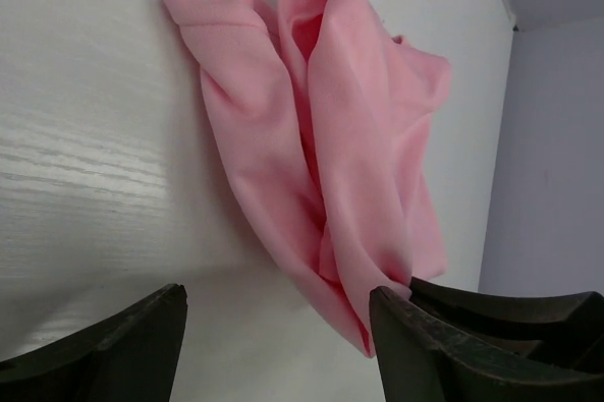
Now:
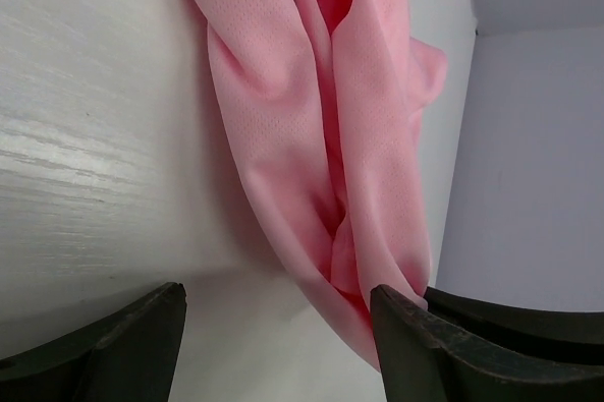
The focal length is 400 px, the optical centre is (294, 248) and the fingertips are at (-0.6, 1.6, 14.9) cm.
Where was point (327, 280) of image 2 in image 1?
[316, 273]
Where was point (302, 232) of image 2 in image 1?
[290, 231]
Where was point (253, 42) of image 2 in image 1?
[233, 75]
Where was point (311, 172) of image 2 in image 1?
[294, 177]
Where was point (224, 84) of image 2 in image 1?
[213, 109]
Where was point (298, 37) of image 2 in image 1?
[275, 67]
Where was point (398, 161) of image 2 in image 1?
[367, 165]
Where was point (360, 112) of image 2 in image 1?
[326, 128]
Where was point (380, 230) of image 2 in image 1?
[348, 227]
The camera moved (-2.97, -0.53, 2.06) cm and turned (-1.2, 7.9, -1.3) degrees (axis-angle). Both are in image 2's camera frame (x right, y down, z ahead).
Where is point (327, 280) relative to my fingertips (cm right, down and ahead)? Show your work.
Match in image 1: (316, 273)
Lens distortion: small
With the camera's turn undone = (316, 273) rotated by (1.2, -7.9, 1.3) degrees = (260, 264)
Parallax in x = 260 - 327 = -67 px
Pixels from centre = 260 - 294 = -34 px
Depth = (focal length * move right - pixels from centre * move ahead) / parallax = (400 * (-2.97) - (-34) * 2.06) / (-67) = (-1188 - (-70.04)) / (-67) = -1117.96 / (-67) = 16.7 cm
Right of the camera = (x - centre x) * depth / focal length = (327 - 294) * 16.7 / 400 = 1.4 cm
Down from the camera = (y - centre y) * depth / focal length = (280 - 248) * 16.7 / 400 = 1.3 cm
Offset = (right, down, depth) - fingertips = (1.4, 1.3, 16.7) - (-0.6, 1.6, 14.9) = (2.0, -0.3, 1.8) cm
Between the fingers? maybe
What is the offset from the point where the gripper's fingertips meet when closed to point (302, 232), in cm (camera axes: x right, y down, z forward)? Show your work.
Match in image 1: (290, 231)
Lens distortion: small
With the camera's turn undone = (290, 231) rotated by (1.2, -7.9, 1.3) degrees = (235, 222)
Parallax in x = 235 - 302 = -67 px
Pixels from centre = 235 - 294 = -59 px
Depth = (focal length * move right - pixels from centre * move ahead) / parallax = (400 * (-2.97) - (-59) * 2.06) / (-67) = (-1188 - (-121.54)) / (-67) = -1066.46 / (-67) = 15.9 cm
Right of the camera = (x - centre x) * depth / focal length = (302 - 294) * 15.9 / 400 = 0.3 cm
Down from the camera = (y - centre y) * depth / focal length = (232 - 248) * 15.9 / 400 = -0.6 cm
Offset = (right, down, depth) - fingertips = (0.3, -0.6, 15.9) - (-0.6, 1.6, 14.9) = (0.9, -2.2, 1.0) cm
Between the fingers? no
